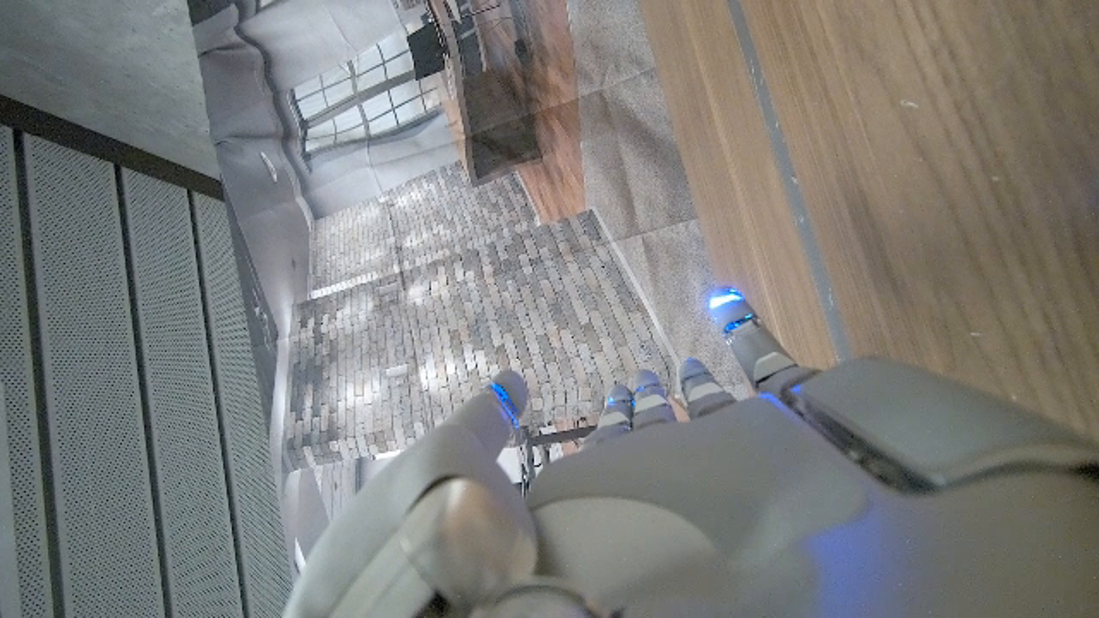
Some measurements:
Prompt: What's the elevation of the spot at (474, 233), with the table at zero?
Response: About 12.7 inches.

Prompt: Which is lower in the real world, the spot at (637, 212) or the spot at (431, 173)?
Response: The spot at (637, 212).

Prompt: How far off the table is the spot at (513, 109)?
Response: About 8.5 inches.

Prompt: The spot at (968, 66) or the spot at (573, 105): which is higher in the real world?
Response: The spot at (573, 105).

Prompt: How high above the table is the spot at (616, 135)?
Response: About 2.9 inches.

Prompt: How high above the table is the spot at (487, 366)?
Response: About 13.9 inches.

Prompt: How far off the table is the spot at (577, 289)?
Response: About 7.2 inches.

